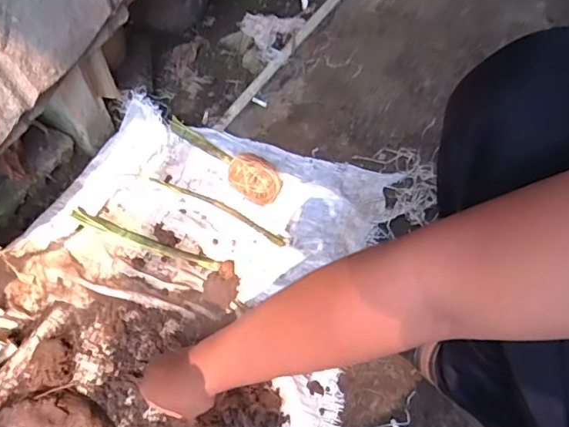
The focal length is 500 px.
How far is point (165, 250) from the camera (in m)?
0.82
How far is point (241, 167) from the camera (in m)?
0.86
